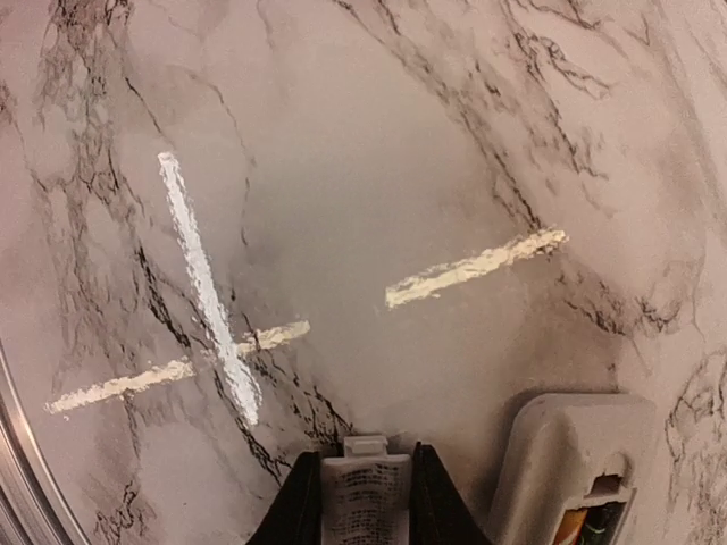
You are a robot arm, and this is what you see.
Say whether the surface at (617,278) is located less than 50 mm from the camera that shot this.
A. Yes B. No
B
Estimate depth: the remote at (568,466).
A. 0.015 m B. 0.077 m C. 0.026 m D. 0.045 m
B
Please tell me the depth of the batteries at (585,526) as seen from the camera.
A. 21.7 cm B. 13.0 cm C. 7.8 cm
C
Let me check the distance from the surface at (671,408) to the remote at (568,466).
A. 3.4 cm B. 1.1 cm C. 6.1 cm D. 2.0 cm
C
